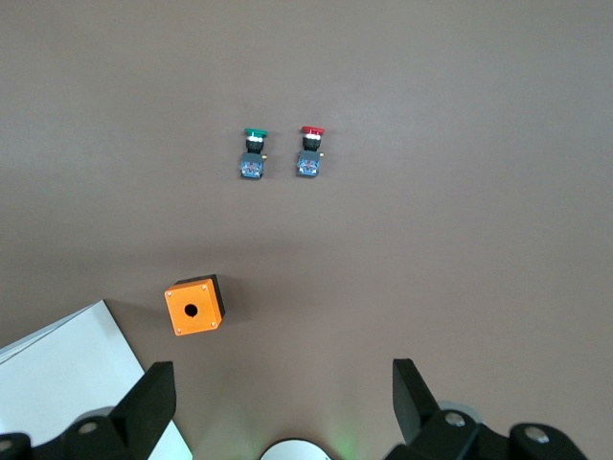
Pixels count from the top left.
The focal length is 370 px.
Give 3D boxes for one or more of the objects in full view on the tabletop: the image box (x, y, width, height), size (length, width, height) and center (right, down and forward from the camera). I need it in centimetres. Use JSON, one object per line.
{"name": "orange box", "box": [165, 274, 60, 61], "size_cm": [8.6, 8.2, 6.5], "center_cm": [-18.4, 12.0, 63.4]}
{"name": "small toy figure", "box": [240, 127, 27, 52], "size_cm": [7.9, 3.8, 2.9], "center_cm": [-8.4, -12.4, 61.1]}
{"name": "small toy figure", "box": [297, 126, 28, 51], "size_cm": [7.9, 3.7, 2.7], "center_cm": [0.7, -12.8, 61.1]}

